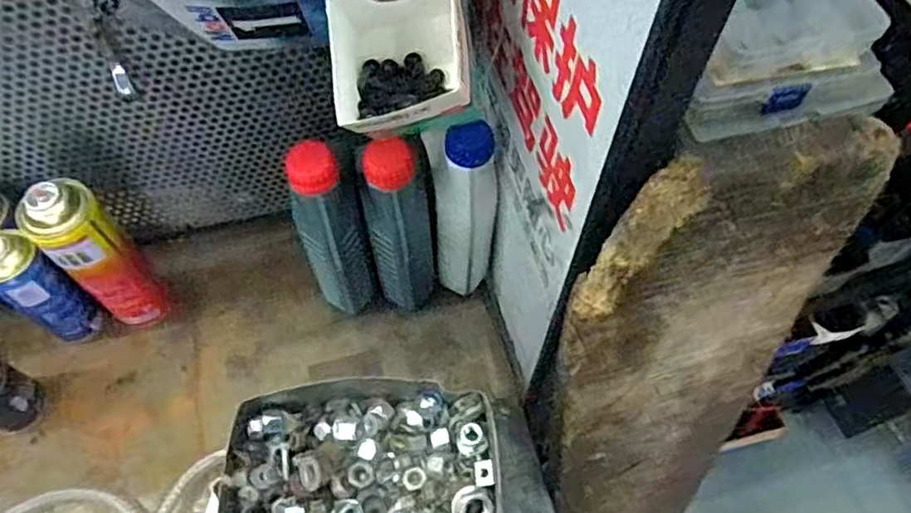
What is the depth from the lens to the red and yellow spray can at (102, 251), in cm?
69.5
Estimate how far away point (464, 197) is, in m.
0.663
